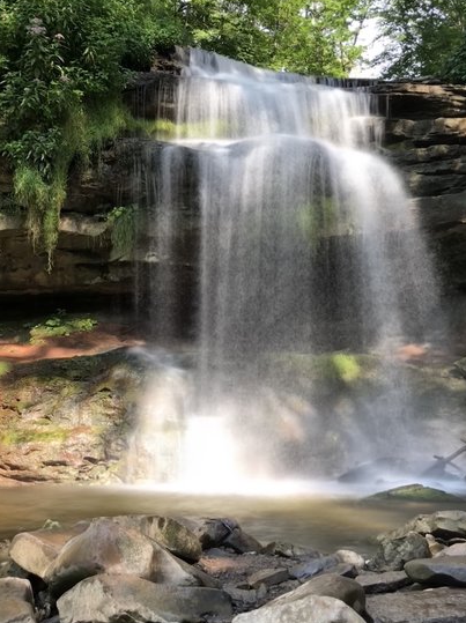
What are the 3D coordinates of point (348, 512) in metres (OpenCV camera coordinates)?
(1.16, 2.03, 6.54)

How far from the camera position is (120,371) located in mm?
10015

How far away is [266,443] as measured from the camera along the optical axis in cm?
926

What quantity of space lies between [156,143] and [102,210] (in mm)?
1565

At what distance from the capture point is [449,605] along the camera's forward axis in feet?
11.8

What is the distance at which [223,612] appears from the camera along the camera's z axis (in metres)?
3.74

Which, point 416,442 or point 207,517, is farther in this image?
point 416,442

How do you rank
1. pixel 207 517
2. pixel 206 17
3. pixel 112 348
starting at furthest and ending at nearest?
pixel 206 17 > pixel 112 348 > pixel 207 517

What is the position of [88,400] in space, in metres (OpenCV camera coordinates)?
(-2.12, 1.31, 9.59)

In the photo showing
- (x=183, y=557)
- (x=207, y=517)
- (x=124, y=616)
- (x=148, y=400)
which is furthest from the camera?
(x=148, y=400)

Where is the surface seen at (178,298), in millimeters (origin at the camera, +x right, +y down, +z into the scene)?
(-1052, -245, 12638)

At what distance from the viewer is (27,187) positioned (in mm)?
11217

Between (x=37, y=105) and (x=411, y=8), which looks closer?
(x=37, y=105)

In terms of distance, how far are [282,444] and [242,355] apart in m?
2.38

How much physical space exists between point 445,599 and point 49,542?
262cm

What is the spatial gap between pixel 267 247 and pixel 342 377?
288 centimetres

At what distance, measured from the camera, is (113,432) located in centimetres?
911

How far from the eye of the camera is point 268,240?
11836 mm

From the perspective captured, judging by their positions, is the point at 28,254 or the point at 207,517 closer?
the point at 207,517

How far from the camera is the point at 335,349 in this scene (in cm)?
1195

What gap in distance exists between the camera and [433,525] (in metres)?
5.20

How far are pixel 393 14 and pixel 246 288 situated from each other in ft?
58.4

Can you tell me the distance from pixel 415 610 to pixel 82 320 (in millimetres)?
9954
